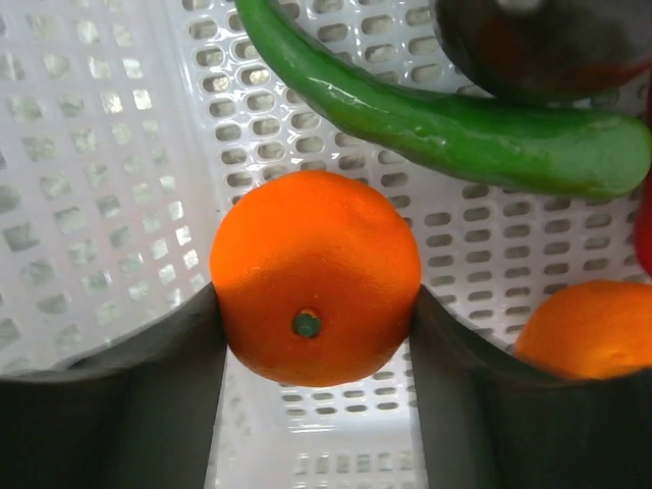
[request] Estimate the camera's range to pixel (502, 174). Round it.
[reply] 13 centimeters
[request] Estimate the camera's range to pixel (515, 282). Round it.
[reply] 17 centimeters
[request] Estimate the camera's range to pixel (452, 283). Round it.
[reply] 18 centimeters
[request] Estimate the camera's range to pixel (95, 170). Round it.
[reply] 12 centimeters
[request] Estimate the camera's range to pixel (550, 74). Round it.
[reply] 10 centimeters
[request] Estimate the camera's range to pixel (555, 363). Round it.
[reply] 13 centimeters
